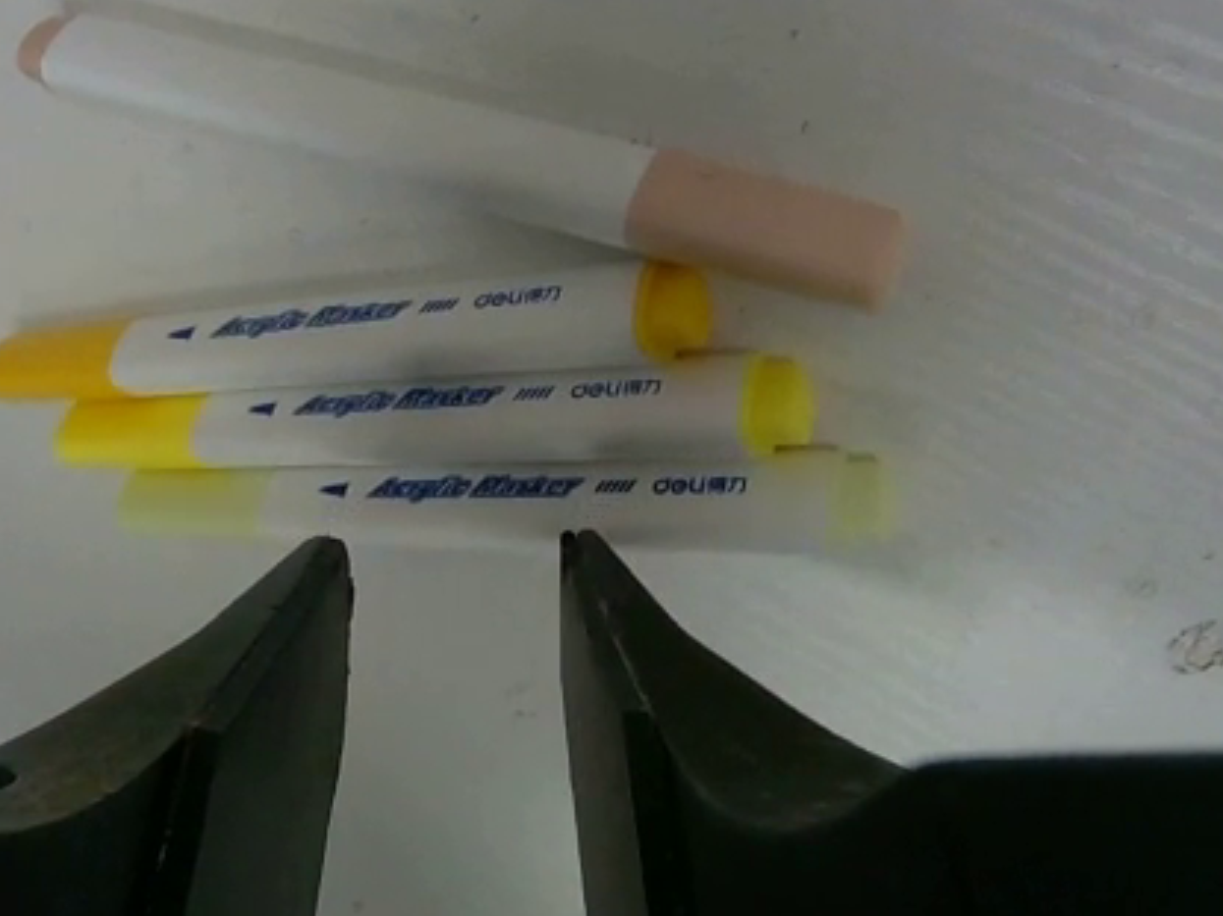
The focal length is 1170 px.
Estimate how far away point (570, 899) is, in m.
0.20
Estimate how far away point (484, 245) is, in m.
0.15
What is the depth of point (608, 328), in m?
0.14
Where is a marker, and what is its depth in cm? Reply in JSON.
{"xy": [596, 316], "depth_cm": 14.5}
